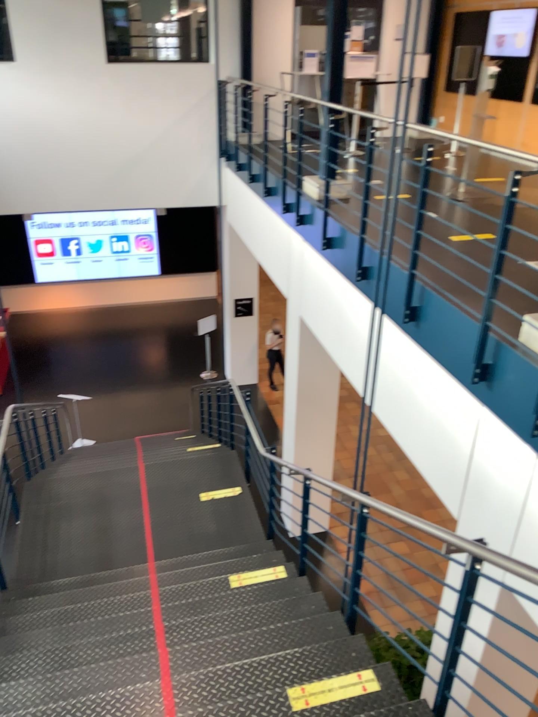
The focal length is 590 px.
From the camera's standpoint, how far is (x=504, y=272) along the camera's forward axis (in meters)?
3.04

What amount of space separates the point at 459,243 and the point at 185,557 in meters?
3.08

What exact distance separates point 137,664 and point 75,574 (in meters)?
1.73

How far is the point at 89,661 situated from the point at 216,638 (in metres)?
0.68

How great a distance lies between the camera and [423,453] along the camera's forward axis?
432 cm

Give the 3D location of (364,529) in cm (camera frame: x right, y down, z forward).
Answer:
(49, 91, 301)

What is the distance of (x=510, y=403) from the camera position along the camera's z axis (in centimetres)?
331

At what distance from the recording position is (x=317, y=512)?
3.81m

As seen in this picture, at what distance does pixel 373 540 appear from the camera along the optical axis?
9.58 ft

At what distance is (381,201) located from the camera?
432cm

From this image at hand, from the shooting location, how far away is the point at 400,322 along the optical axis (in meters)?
4.21

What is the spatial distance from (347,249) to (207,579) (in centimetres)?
282

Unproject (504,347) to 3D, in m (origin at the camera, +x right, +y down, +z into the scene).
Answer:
(1.31, -0.02, 3.29)

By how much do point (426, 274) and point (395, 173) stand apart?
2.43ft

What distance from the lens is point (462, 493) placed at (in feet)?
12.3

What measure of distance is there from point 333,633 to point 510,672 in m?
1.71

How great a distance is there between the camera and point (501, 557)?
3.47 metres

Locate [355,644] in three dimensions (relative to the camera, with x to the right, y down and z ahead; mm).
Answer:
(437, 1457, 2932)
